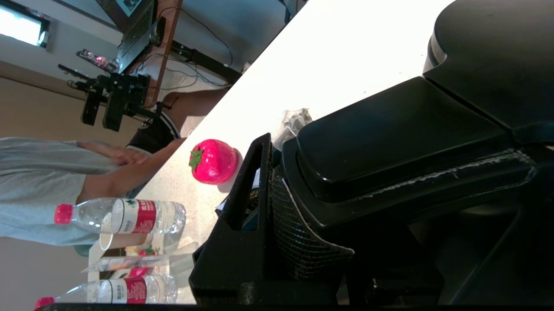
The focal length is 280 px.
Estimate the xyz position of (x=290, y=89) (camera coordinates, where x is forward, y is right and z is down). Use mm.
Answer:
(428, 20, -106)

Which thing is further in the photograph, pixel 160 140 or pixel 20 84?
pixel 20 84

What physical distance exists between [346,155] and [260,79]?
0.425 metres

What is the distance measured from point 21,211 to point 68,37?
3.114 meters

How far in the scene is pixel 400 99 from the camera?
90 millimetres

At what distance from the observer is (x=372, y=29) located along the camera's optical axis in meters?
0.347

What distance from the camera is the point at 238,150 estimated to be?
0.488 metres

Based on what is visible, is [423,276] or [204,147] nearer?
[423,276]

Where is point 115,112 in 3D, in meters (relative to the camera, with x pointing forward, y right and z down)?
(0.998, -0.576, -0.166)

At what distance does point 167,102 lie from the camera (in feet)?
4.032

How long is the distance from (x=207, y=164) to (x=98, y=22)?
1.443 m

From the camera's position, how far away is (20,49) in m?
2.606

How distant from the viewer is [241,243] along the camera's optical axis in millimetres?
80

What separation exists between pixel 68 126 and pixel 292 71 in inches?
105.75

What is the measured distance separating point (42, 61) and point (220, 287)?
358.4cm

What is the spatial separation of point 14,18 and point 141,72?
2942 mm

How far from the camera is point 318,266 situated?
3.03 inches

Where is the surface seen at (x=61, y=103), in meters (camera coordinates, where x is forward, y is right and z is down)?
(2.507, -1.940, -0.503)

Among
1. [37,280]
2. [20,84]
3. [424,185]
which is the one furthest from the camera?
[20,84]

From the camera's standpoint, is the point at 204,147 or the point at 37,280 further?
the point at 37,280

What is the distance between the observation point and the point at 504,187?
67 millimetres

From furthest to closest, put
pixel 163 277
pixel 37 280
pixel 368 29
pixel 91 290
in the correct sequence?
pixel 37 280, pixel 163 277, pixel 91 290, pixel 368 29

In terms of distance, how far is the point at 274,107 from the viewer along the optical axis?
1.462 feet
